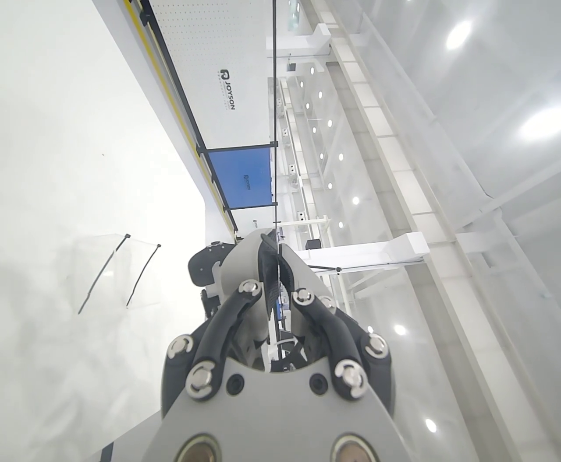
Operator: The spot at column 256, row 221 nearer to the lens than the sheet @ column 120, row 271? Write 1 for yes and 0 for no.
Robot: 0
Operator: From the camera, how far is the spot at column 490, row 427?
Robot: 2.17 m
Operator: Can you see whether the spot at column 491, row 169 or the spot at column 427, row 352 is farther from the camera?
Robot: the spot at column 427, row 352
Operator: Guess how far the spot at column 471, row 89 is from the lens.
Robot: 2.31 m
Operator: Can you estimate how far the spot at column 252, row 185 is from the sheet @ column 120, row 271?
Robot: 3.07 m
Operator: Estimate how far from the lens the spot at column 404, row 406 is.
Robot: 3.48 m
Operator: Camera-to-spot at column 252, row 185 range?
Robot: 3.18 m
